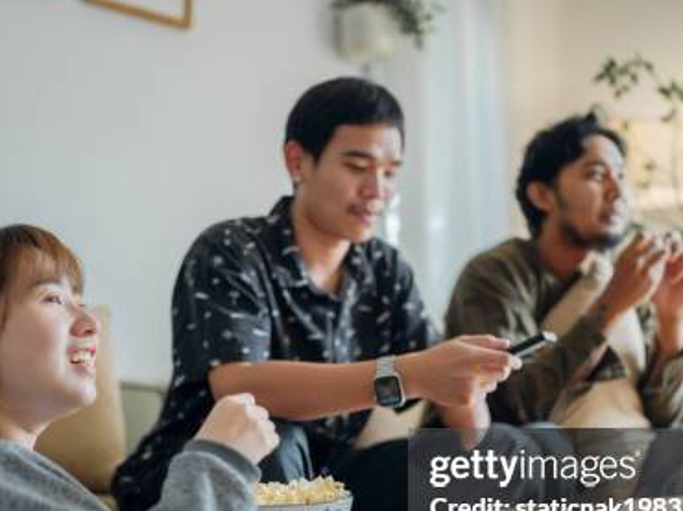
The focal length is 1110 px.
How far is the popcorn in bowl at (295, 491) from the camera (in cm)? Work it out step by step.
Opposite edges: (255, 497), (345, 488)
Real size ≈ 9.6 cm
Size in pixels = sqrt((345 - 255)^2 + (497 - 488)^2) = 90 px
Depth = focal length * real size / size in pixels = 1110 * 9.6 / 90 = 118.4 cm
